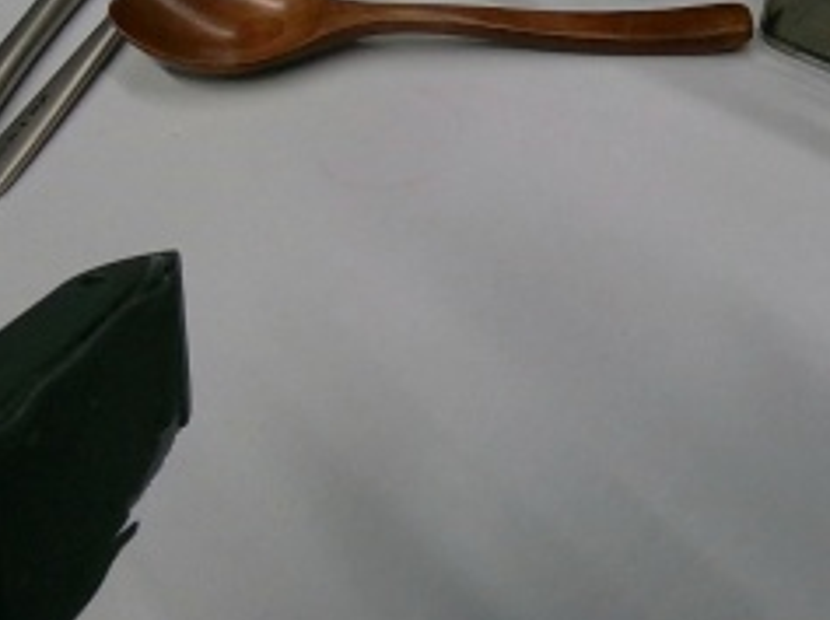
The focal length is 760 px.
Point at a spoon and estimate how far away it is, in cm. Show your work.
Location: (215, 22)
Edge pixels: (117, 26), (751, 26)
Size in pixels = 751 - 117 = 634 px
Real size ≈ 17.7 cm
Distance = focal length · real size / size in pixels = 760 · 17.7 / 634 = 21.2 cm
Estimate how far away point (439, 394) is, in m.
0.15
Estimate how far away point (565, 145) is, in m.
0.19
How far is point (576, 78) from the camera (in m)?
0.21
